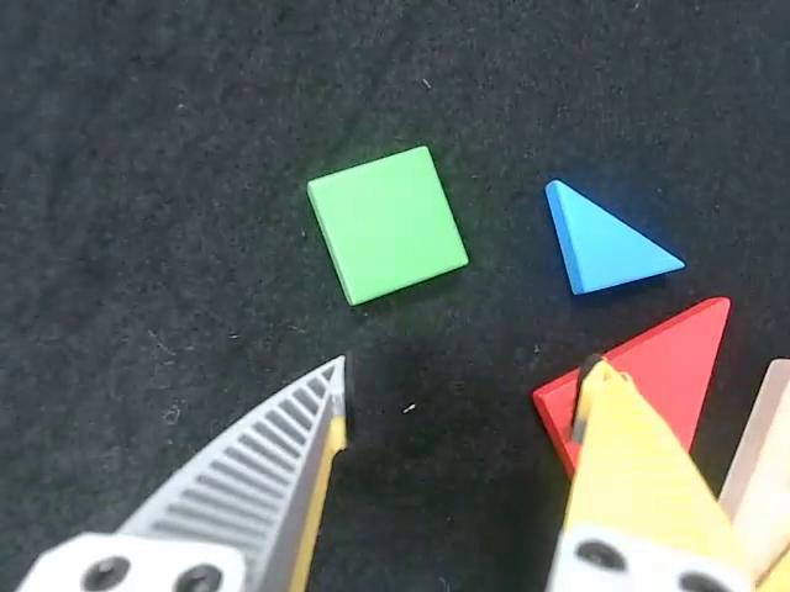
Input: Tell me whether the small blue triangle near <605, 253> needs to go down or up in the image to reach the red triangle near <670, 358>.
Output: down
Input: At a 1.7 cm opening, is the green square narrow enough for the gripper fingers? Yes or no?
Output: no
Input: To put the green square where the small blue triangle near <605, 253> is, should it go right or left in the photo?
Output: right
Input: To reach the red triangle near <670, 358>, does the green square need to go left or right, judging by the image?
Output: right
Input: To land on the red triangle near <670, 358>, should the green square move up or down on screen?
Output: down
